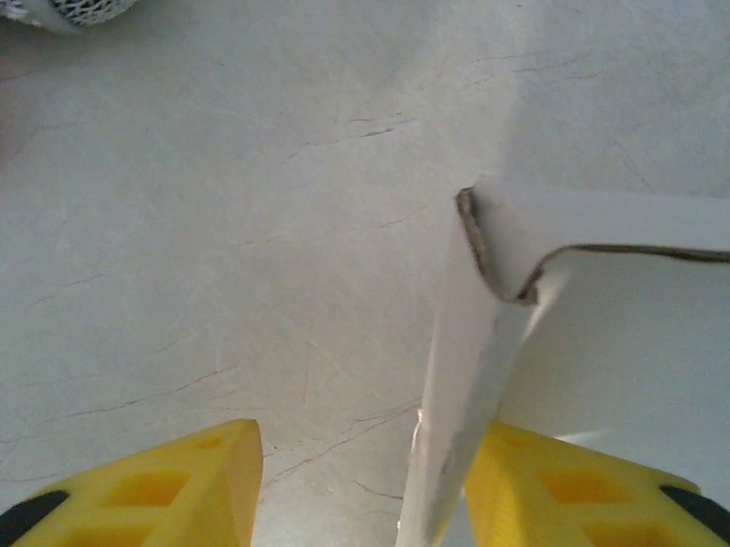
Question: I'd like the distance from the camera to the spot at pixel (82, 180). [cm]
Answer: roughly 11.8 cm

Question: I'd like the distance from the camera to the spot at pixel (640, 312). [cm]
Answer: roughly 12.6 cm

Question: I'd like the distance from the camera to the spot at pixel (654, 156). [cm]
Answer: roughly 15.0 cm

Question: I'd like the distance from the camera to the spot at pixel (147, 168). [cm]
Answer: roughly 12.1 cm

